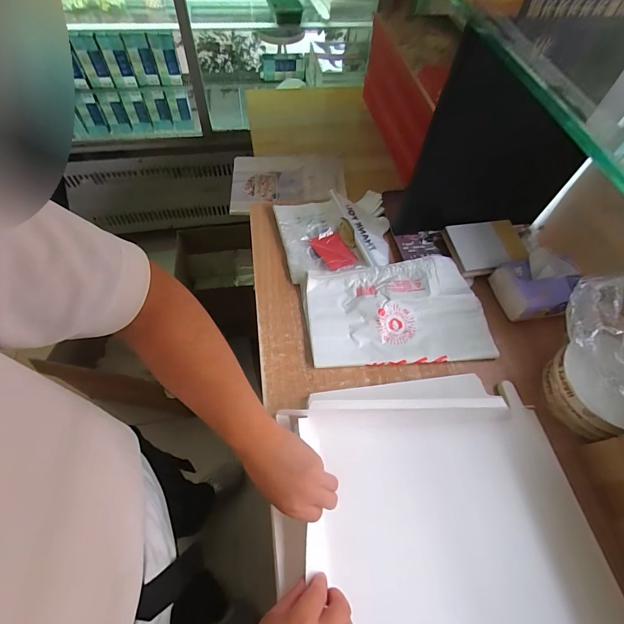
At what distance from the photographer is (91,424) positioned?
10.92 inches

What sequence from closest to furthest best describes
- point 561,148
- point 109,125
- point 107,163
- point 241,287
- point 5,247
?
point 5,247 → point 561,148 → point 241,287 → point 107,163 → point 109,125

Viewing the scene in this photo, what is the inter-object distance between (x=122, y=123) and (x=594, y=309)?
1.71 m

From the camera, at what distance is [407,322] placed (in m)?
0.57

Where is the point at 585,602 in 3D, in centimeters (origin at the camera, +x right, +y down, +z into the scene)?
(32.2, 34.2, 39.8)

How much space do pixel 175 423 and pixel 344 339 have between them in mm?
848

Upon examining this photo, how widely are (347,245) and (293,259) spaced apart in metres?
0.12

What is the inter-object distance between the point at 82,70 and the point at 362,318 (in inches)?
56.40

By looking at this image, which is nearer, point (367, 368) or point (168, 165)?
point (367, 368)

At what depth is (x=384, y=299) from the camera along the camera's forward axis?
57.8 centimetres

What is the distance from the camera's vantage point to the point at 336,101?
1079 millimetres

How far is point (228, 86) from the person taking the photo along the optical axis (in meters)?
1.42

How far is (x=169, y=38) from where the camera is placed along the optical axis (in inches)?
45.84

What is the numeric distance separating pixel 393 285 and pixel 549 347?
0.28 meters

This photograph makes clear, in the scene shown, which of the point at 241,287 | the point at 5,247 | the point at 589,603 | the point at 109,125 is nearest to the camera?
the point at 5,247

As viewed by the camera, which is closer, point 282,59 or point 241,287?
point 241,287

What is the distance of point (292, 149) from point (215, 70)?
2.462 feet

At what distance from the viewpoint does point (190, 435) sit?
113.3cm

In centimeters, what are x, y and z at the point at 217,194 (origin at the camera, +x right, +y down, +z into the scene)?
(-39.0, -48.3, 139.3)

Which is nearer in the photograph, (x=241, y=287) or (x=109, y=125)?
(x=241, y=287)

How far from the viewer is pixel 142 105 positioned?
137.5 centimetres

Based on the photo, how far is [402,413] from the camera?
484 mm

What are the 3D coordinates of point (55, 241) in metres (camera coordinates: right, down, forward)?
(-0.162, -0.045, 0.213)
